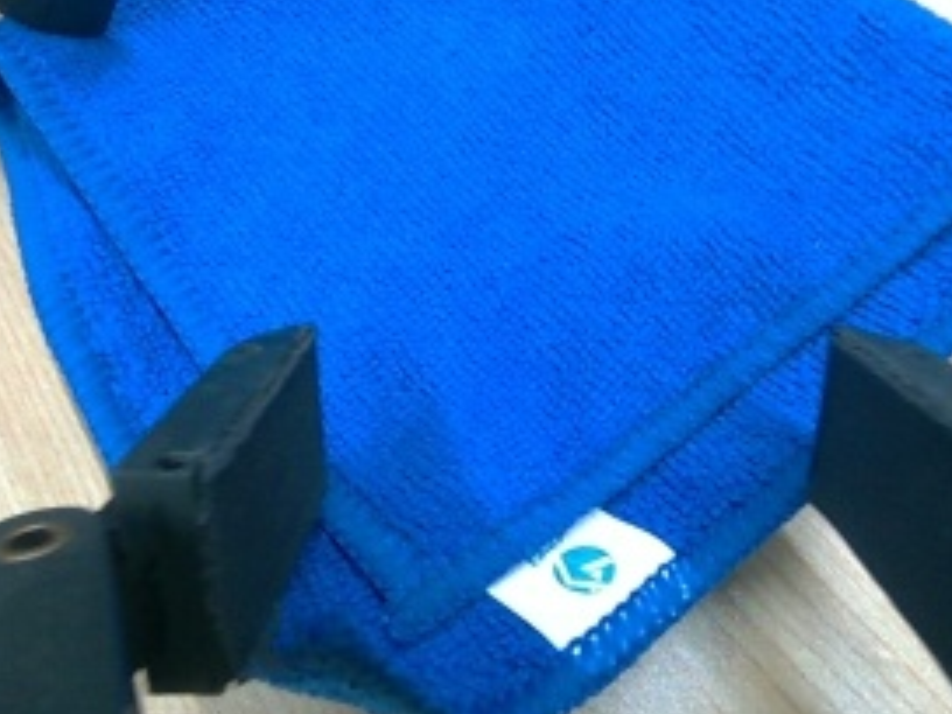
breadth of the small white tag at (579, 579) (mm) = 11
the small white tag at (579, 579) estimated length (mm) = 19
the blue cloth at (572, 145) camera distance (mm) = 135
